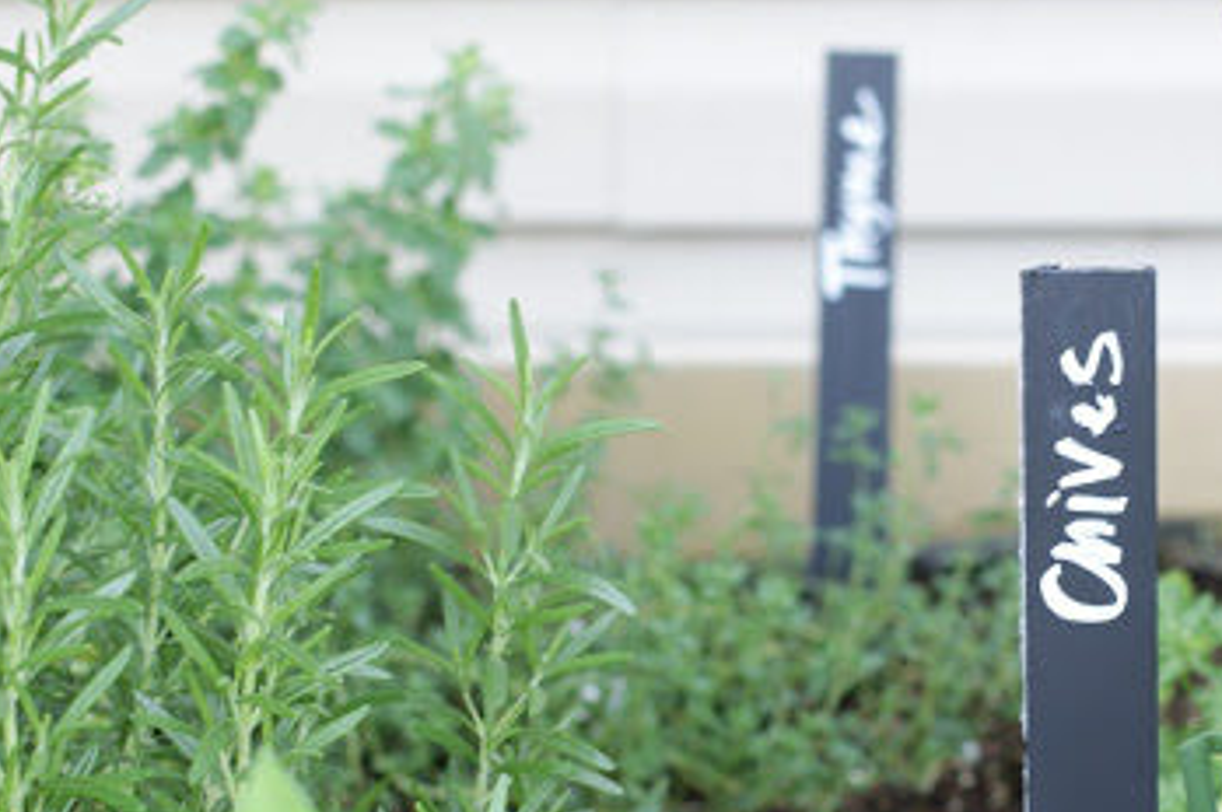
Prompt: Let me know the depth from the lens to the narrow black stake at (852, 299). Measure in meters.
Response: 1.06

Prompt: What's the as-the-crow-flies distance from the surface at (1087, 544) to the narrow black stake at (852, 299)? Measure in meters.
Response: 0.43

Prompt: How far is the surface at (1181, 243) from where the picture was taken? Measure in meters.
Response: 1.23

